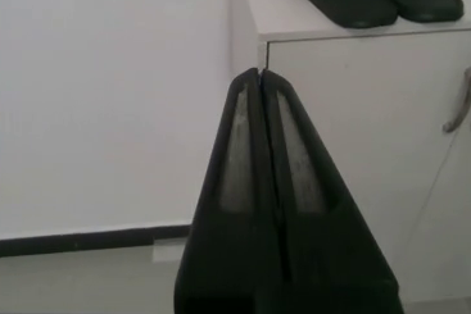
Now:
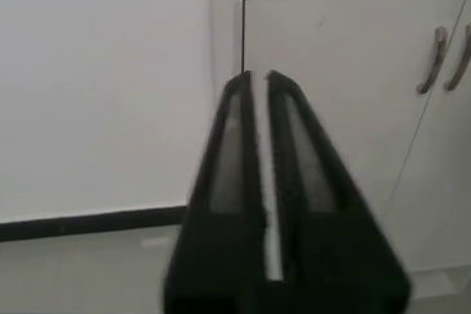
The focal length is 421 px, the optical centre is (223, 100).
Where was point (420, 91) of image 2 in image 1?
[447, 130]
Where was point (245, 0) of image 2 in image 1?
[270, 43]
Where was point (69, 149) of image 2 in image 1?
[85, 168]
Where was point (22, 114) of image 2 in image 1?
[39, 134]
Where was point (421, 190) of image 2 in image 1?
[444, 223]
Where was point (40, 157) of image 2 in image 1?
[56, 175]
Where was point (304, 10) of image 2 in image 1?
[330, 53]
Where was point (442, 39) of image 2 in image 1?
out of view
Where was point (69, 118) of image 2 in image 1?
[86, 138]
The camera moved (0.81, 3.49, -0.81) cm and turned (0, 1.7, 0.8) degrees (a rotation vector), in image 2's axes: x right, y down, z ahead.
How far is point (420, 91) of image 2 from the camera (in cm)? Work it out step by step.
Match in image 1: (447, 130)
Lens distortion: small
With the camera's turn undone = (447, 130) rotated by (0, -1.7, -0.8) degrees = (432, 127)
Disparity in y = 127 - 91 = 36 px
Pixels from centre = 127 - 100 = 27 px
Depth = (focal length * move down - pixels from centre * move ahead) / disparity = (421 * 3.49 - 27 * (-0.81)) / 36 = (1469.29 - (-21.87)) / 36 = 1491.16 / 36 = 41.4 cm
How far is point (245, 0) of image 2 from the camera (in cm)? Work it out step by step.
Match in image 1: (270, 43)
Lens distortion: small
With the camera's turn undone = (270, 43) rotated by (0, -1.7, -0.8) degrees = (257, 43)
Disparity in y = 43 - 0 = 43 px
Pixels from centre = 43 - 100 = -57 px
Depth = (focal length * move down - pixels from centre * move ahead) / disparity = (421 * 3.49 - (-57) * (-0.81)) / 43 = (1469.29 - 46.17) / 43 = 1423.12 / 43 = 33.1 cm
